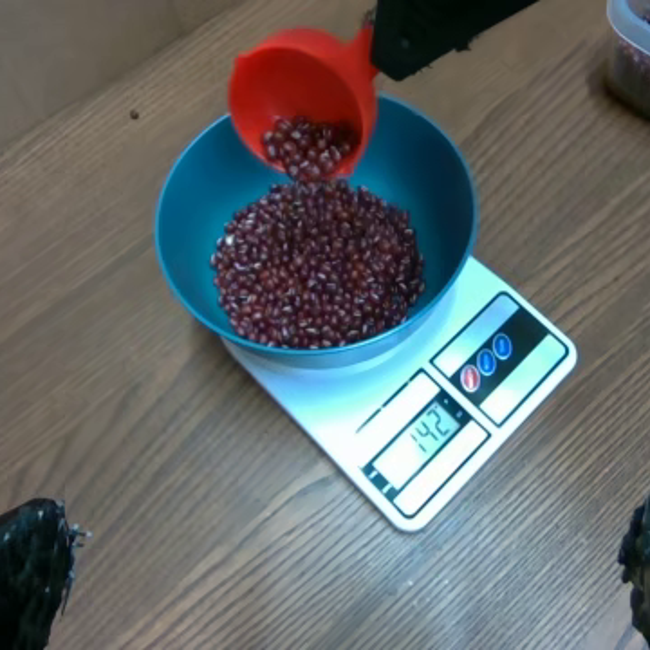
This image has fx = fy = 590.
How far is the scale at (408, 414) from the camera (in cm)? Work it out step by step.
Physical size ~ 14.9 cm
Opposite edges: (317, 442), (488, 270)
Size in pixels = sqrt((488 - 317)**2 + (442 - 270)**2) = 243 px
Distance from the camera = focal length * physical size / size in pixels = 590 * 14.9 / 243 = 36.2 cm
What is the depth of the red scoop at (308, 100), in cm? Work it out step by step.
Physical size ~ 6.5 cm
Opposite edges: (228, 100), (376, 100)
Size in pixels = 376 - 228 = 148 px
Distance from the camera = focal length * physical size / size in pixels = 590 * 6.5 / 148 = 25.9 cm
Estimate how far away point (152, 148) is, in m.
0.461
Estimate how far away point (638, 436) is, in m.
0.342
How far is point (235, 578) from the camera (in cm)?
32.2
